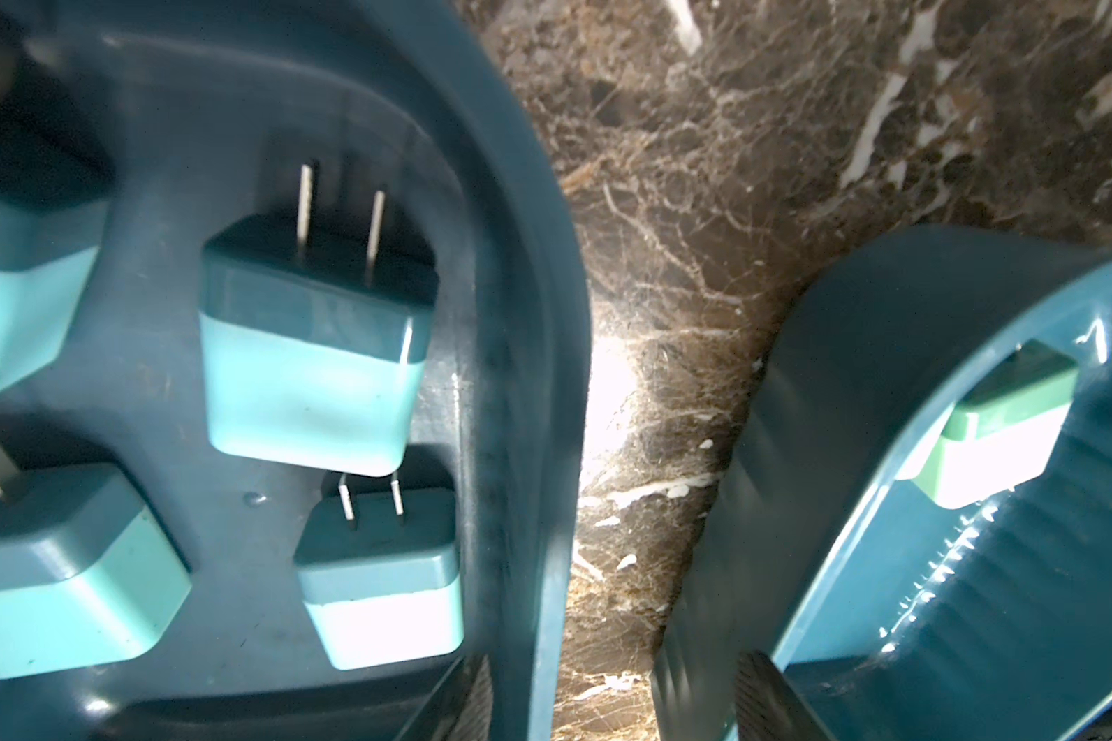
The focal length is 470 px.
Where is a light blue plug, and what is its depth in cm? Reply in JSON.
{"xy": [65, 568], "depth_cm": 10.8}
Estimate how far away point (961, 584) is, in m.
0.214
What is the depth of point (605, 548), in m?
0.179
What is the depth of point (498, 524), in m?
0.154
